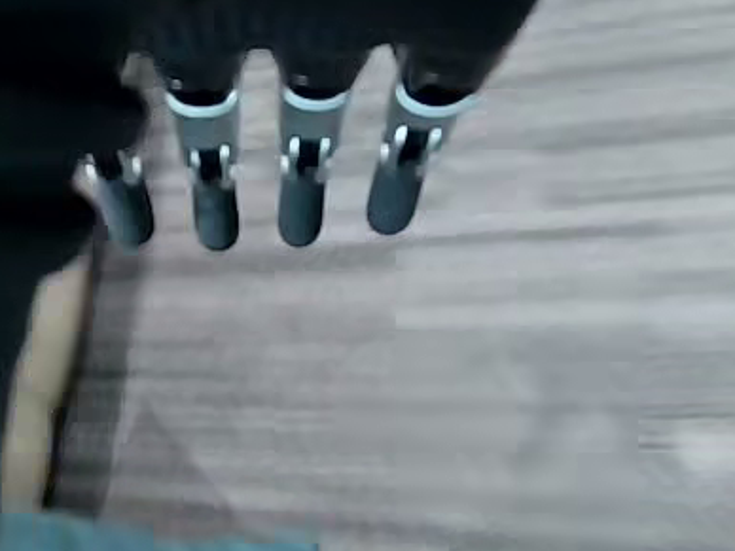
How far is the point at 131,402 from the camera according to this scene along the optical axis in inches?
22.49

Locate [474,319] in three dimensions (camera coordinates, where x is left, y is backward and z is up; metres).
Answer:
(-0.094, -0.574, -0.041)

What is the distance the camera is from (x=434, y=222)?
0.625 m

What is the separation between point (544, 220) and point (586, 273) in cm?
6.4

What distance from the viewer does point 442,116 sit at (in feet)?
0.447

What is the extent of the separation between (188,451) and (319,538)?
5.78 inches

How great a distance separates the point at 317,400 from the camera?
1.813ft

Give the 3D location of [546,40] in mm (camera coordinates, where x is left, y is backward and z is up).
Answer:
(-181, -709, 244)

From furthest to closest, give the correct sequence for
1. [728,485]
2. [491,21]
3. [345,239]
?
[345,239], [728,485], [491,21]

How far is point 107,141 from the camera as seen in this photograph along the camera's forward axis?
0.207 feet

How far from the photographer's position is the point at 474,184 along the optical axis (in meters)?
0.640

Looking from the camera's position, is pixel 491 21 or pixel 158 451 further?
pixel 158 451

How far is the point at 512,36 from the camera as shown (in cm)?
9.5

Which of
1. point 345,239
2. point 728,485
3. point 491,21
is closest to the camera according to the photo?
point 491,21

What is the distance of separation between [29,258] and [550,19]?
748 mm

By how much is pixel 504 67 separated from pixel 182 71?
0.636m

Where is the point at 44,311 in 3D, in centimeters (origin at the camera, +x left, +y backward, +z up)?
(33.2, -57.0, -3.5)

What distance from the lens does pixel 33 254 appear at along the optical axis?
0.060 meters

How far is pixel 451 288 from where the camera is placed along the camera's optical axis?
591 millimetres

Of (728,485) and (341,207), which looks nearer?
(728,485)

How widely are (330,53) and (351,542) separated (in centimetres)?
48.2

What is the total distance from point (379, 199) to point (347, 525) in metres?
0.410
